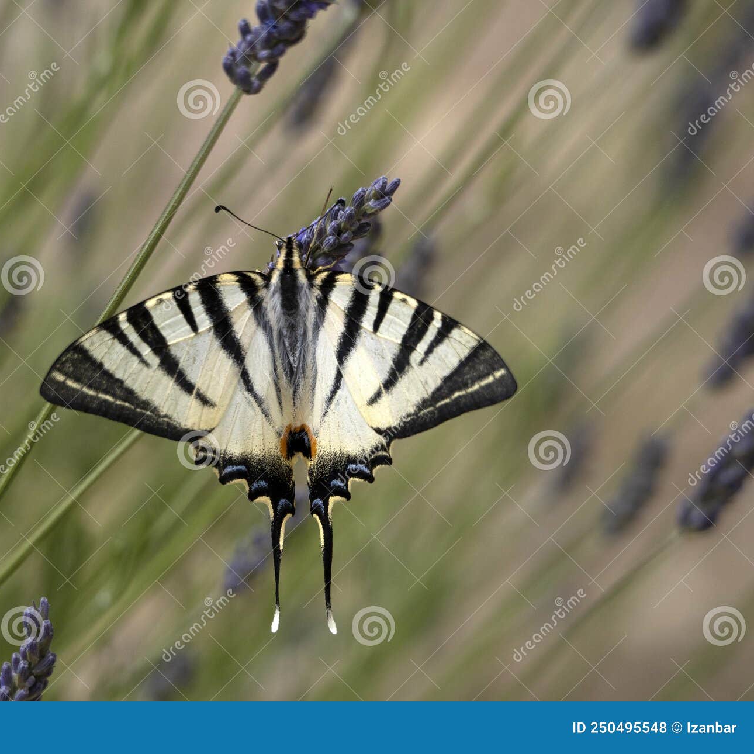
Question: check: width of the butterfly at (x=284, y=378) < 5 cm? Reply YES or NO.
Answer: NO

Question: What depth does the camera see the butterfly at (x=284, y=378) at (centimeters)? Number only.
Answer: 19.3

